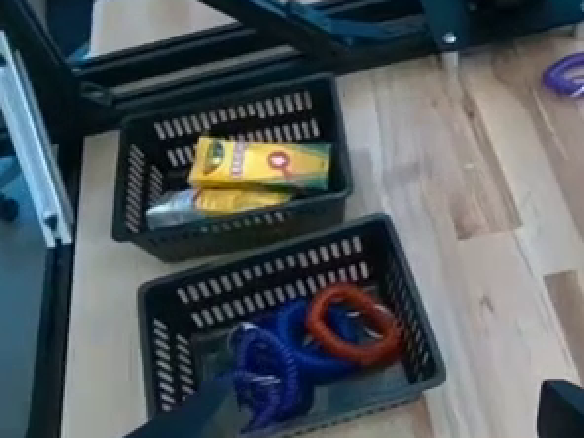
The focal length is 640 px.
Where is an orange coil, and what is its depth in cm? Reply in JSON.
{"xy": [377, 354], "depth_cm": 37.9}
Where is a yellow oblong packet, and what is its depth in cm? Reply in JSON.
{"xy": [237, 164], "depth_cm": 44.6}
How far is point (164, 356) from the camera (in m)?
0.37
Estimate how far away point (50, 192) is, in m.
0.47
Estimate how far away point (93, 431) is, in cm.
39.9
